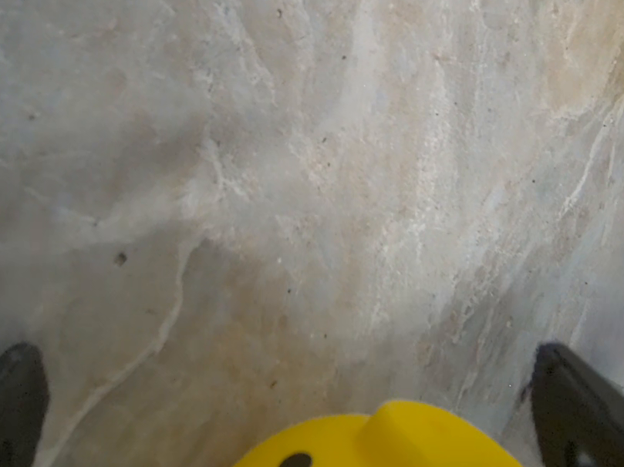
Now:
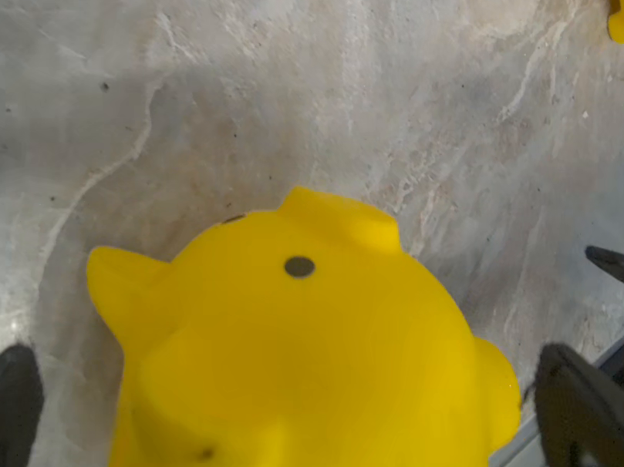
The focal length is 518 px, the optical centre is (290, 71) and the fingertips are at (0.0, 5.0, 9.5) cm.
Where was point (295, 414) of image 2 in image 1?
out of view
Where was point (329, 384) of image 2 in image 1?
out of view
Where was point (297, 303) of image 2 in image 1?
out of view
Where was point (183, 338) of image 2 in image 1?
out of view
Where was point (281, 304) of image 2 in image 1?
out of view
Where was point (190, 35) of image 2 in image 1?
[244, 164]
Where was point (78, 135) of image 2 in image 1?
[76, 336]
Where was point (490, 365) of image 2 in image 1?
out of view
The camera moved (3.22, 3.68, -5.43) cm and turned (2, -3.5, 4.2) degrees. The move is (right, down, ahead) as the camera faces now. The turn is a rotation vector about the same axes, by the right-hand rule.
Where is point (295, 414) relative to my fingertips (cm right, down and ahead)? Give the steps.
Match in image 1: out of view, so can't triangulate
Estimated depth ≈ 10.2 cm
Right of the camera ≈ 0.1 cm
Down from the camera ≈ 6.3 cm
Offset = (right, down, depth) - fingertips = (0.1, 6.3, 10.2) - (0.0, 5.0, 9.5) = (0.1, 1.3, 0.7) cm
Would closing now pinch that exact spot? maybe
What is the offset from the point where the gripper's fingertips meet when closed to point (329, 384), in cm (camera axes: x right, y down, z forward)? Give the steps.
Match in image 1: out of view, so can't triangulate
Estimated depth ≈ 10.7 cm
Right of the camera ≈ 0.8 cm
Down from the camera ≈ 6.1 cm
Offset = (right, down, depth) - fingertips = (0.8, 6.1, 10.7) - (0.0, 5.0, 9.5) = (0.8, 1.1, 1.2) cm
Would closing now pinch that exact spot? maybe
